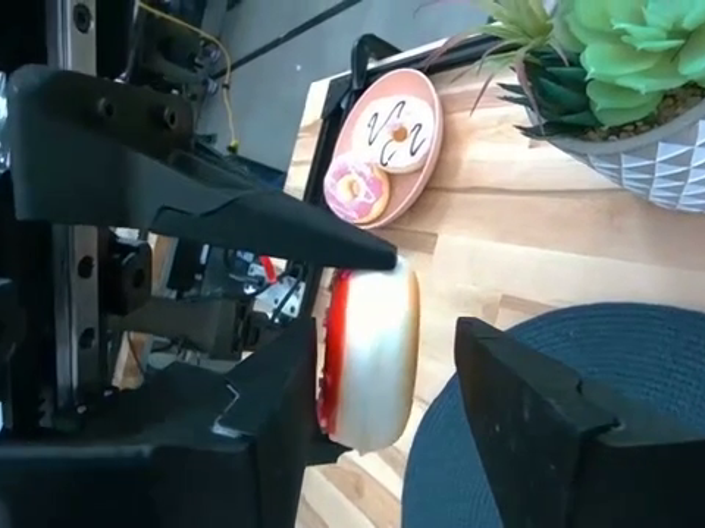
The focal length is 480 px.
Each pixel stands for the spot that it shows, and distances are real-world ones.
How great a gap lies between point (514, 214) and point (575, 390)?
0.38 m

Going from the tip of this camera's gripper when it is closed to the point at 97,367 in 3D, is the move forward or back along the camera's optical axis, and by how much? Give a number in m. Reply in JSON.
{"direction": "forward", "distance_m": 0.025}

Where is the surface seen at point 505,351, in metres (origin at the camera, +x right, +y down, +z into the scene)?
(0.028, 0.016, 0.086)

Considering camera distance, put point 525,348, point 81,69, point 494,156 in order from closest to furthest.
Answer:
1. point 525,348
2. point 81,69
3. point 494,156

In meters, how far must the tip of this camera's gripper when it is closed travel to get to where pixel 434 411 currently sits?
0.37

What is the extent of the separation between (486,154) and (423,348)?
201 mm

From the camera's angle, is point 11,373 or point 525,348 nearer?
point 525,348

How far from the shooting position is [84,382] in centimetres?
13.1

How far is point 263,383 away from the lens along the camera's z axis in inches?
2.86

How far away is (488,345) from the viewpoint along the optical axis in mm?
88

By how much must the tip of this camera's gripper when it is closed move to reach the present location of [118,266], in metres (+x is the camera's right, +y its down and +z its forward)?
(-0.081, -0.017, 0.035)

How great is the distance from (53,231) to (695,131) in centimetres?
25.2

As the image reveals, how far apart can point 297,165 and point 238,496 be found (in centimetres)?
75.9

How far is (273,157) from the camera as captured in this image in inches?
118.97

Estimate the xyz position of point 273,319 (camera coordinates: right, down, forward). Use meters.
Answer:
(-0.109, 0.076, 0.664)

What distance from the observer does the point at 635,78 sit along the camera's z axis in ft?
0.66

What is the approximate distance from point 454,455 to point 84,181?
0.40m

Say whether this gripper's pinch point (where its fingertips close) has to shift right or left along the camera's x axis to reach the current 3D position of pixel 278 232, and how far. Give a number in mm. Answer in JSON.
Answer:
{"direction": "left", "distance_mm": 26}

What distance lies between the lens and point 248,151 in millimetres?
3405

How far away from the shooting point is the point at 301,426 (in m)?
0.09

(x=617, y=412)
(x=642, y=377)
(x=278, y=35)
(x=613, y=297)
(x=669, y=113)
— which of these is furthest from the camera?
(x=278, y=35)

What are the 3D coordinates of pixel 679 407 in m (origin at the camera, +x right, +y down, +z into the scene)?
(0.201, 0.088, 0.293)

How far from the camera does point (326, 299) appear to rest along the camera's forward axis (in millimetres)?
648

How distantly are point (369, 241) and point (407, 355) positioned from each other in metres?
0.03

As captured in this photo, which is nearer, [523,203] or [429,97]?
[523,203]

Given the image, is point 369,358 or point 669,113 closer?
point 369,358

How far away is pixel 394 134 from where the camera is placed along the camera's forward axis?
51.8 centimetres
